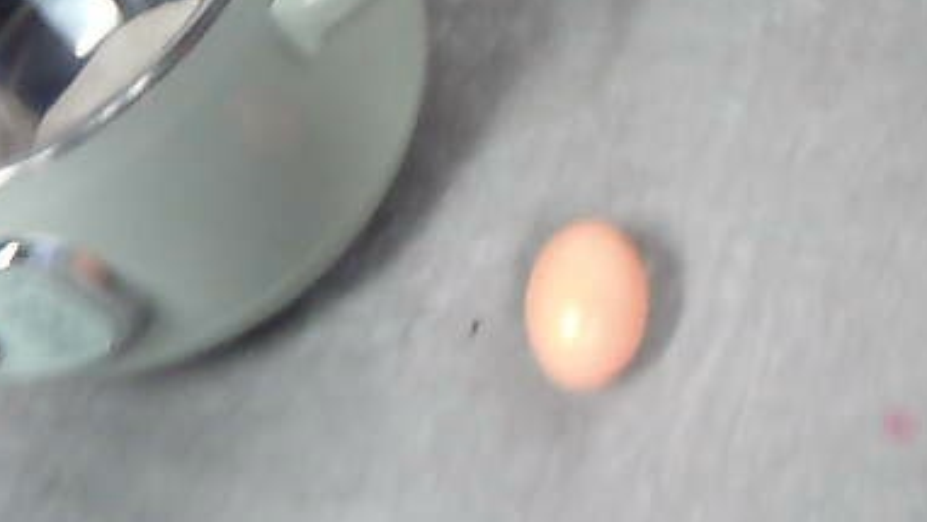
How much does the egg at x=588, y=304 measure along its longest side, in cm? It comes to about 6.0 centimeters.
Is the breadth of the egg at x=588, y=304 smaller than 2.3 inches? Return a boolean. True
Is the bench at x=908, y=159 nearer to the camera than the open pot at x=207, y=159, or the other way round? Closer: the open pot
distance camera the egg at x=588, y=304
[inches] Maybe 14.3 inches.
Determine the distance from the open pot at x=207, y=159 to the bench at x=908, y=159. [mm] It's about 239 millimeters.
